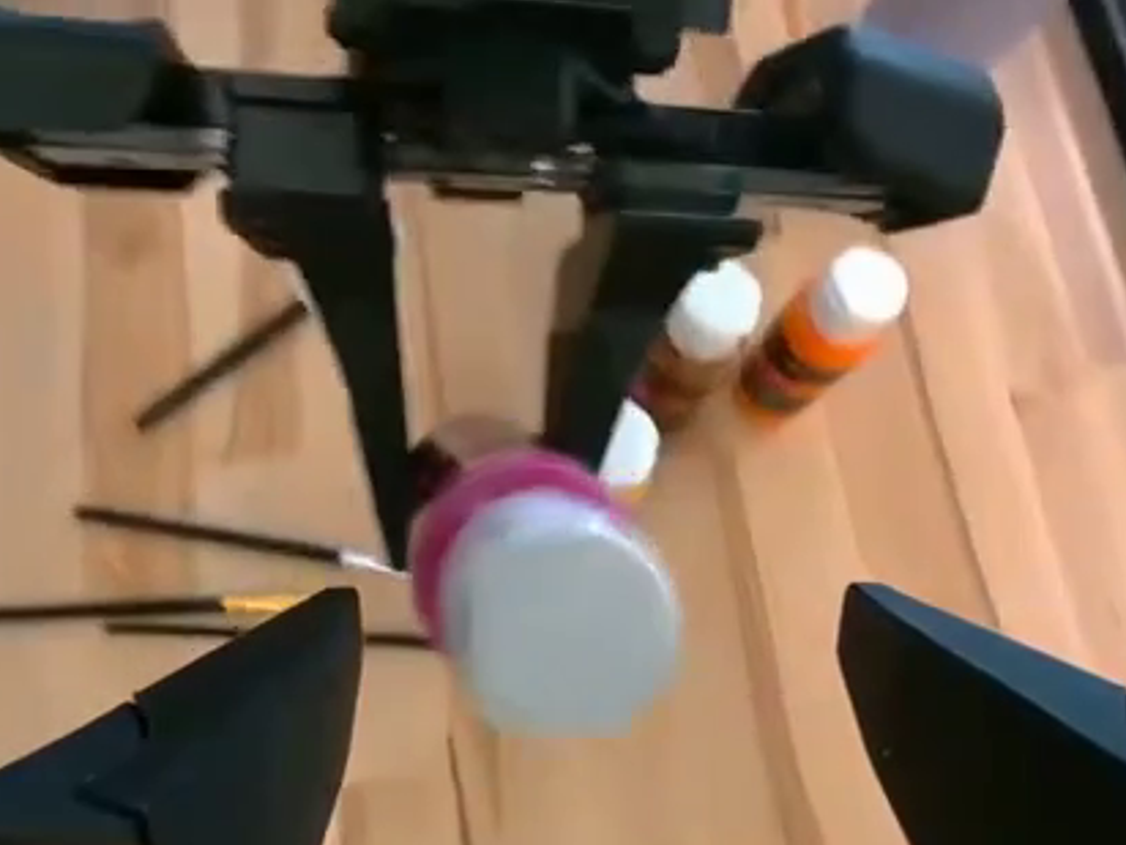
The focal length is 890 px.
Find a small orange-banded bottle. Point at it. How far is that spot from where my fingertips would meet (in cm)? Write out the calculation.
Where the fingertips would meet: at (626, 629), depth ≈ 10.9 cm
Small orange-banded bottle: at (837, 318), depth ≈ 30.2 cm
Forward = object depth - fingertip depth = 30.2 - 10.9 = 19.3 cm
Right of the fingertips ≈ 9.1 cm
Down from the fingertips ≈ -7.3 cm
Straight-line distance = √(forward² + right² + down²) = √(19.3² + 9.1² + (-7.3)²) = 22.6 cm
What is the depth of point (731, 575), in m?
0.365
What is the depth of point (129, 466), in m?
0.355
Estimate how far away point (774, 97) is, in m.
0.187
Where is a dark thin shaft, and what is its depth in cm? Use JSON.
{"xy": [230, 359], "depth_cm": 36.9}
